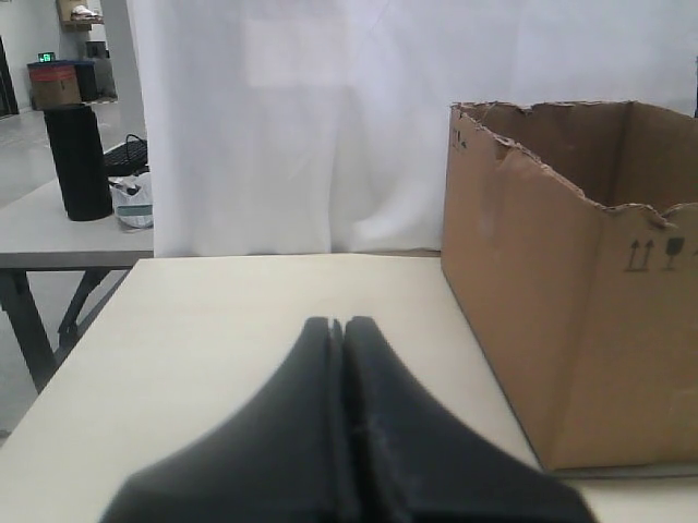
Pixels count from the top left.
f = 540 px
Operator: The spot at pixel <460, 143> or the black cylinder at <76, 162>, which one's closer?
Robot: The spot at pixel <460, 143>.
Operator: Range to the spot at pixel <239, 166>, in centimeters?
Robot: 67.1 cm.
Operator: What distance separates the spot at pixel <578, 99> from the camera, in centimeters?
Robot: 63.1 cm.
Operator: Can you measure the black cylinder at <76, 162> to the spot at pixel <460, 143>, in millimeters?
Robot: 726 mm.
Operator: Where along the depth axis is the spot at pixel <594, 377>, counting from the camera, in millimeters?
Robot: 324 mm.
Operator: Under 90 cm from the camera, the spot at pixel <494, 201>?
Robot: Yes.
